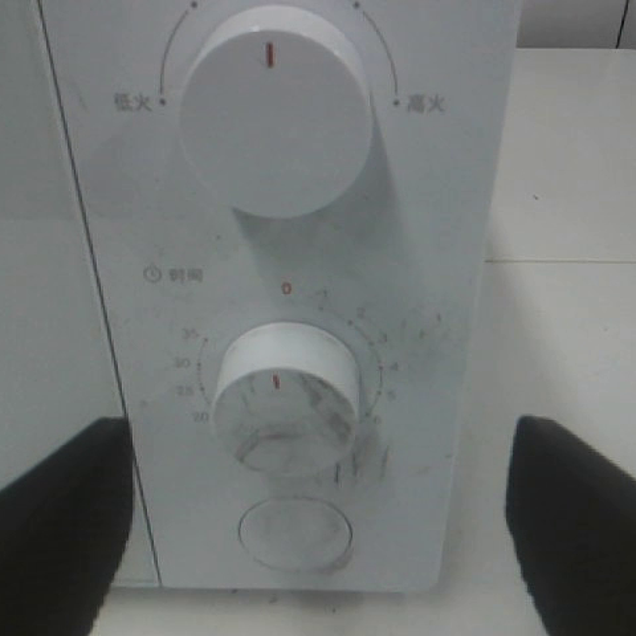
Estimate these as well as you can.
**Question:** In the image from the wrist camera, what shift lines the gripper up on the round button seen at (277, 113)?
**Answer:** Left by 8mm, then up by 60mm.

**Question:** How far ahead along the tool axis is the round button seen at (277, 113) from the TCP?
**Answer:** Approximately 23mm.

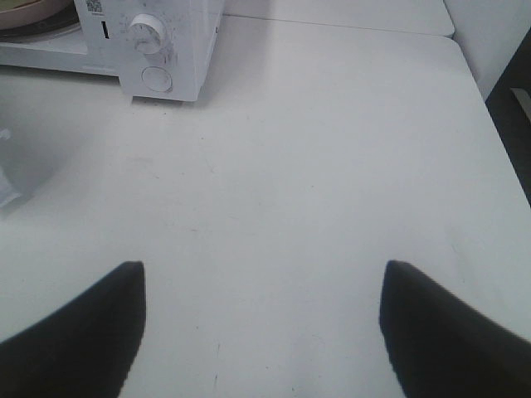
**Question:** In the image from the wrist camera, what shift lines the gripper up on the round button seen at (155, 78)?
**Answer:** Left by 122mm, then up by 13mm.

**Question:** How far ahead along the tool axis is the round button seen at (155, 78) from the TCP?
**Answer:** Approximately 406mm.

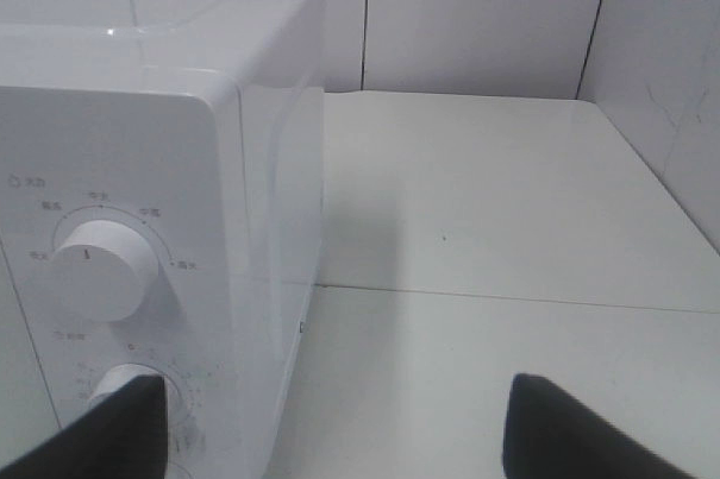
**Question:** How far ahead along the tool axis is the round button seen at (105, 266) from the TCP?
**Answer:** Approximately 106mm.

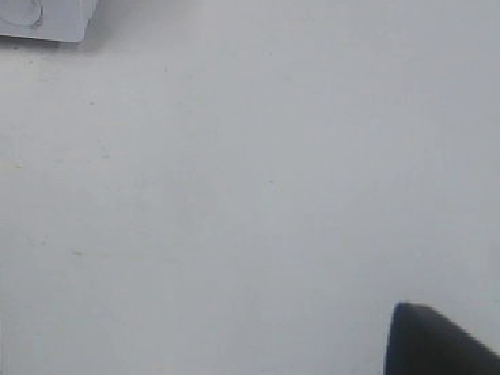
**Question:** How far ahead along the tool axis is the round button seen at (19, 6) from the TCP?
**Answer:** Approximately 406mm.

